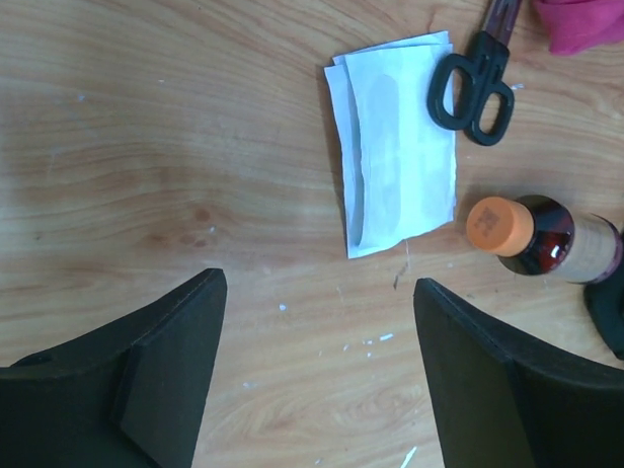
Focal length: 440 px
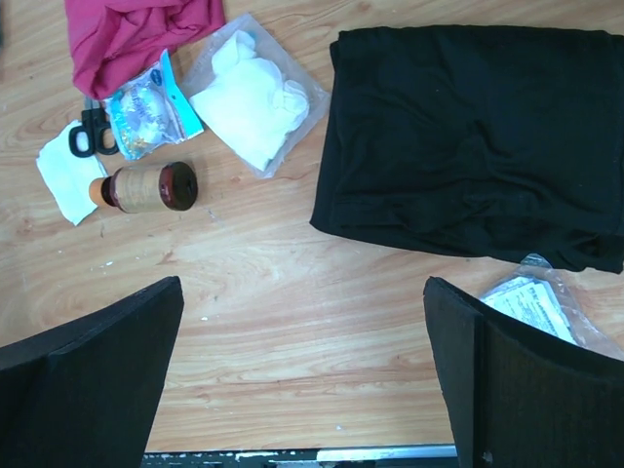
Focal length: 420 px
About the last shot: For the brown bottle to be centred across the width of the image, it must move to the right.
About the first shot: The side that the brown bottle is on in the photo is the right.
